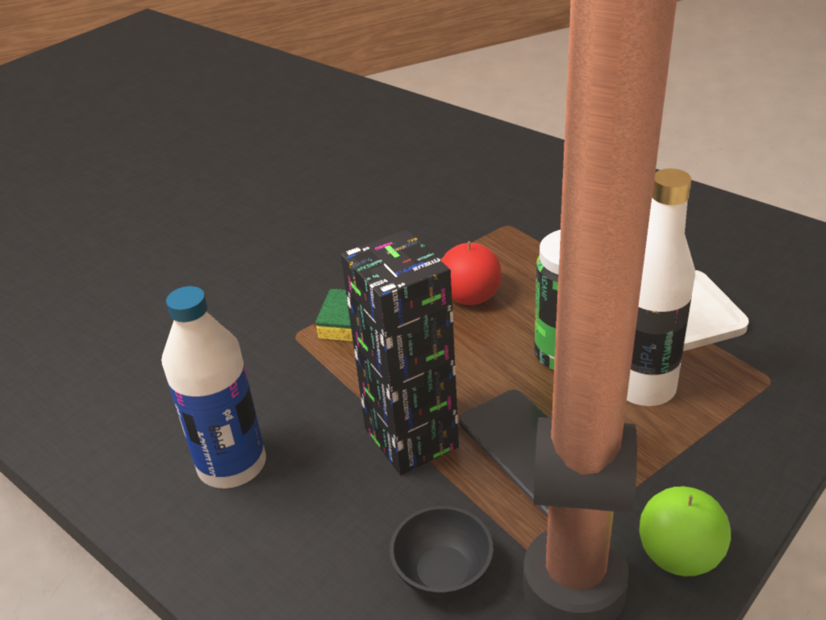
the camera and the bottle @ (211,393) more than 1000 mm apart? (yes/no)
no

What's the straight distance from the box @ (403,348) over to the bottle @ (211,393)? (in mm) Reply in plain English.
Around 163 mm.

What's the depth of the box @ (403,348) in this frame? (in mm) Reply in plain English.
That's 720 mm.

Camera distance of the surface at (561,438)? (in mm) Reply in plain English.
Roughly 573 mm from the viewpoint.

